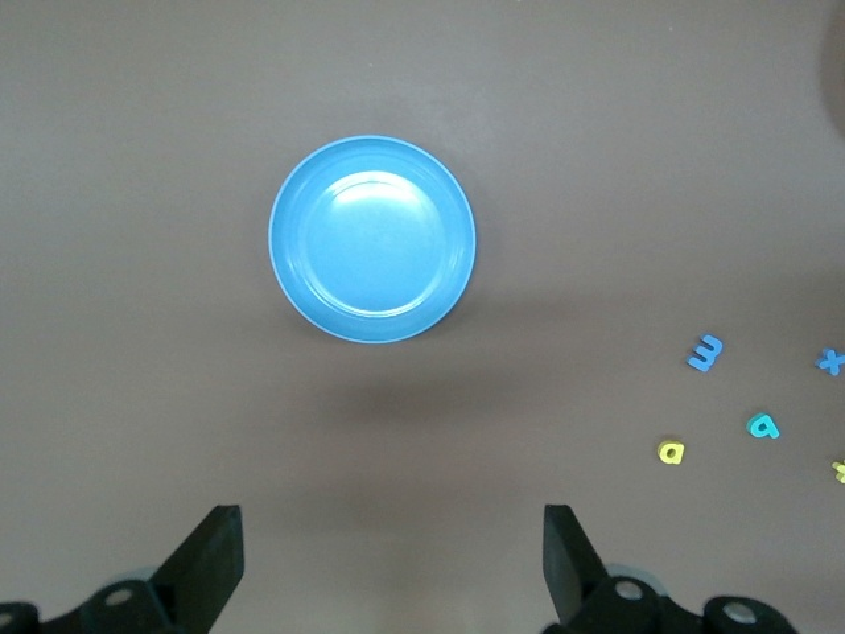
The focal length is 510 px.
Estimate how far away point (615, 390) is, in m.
0.549
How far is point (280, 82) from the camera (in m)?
0.478
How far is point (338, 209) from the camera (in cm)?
49.8
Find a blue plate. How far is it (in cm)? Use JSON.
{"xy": [374, 230], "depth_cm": 50.3}
